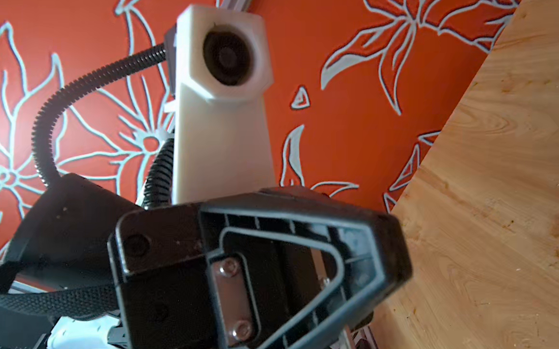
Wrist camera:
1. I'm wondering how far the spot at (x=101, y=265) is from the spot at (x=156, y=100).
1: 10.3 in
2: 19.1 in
2
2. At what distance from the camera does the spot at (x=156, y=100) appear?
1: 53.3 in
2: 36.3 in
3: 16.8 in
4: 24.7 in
4
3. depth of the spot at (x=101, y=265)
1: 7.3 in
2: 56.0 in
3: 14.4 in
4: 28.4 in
1
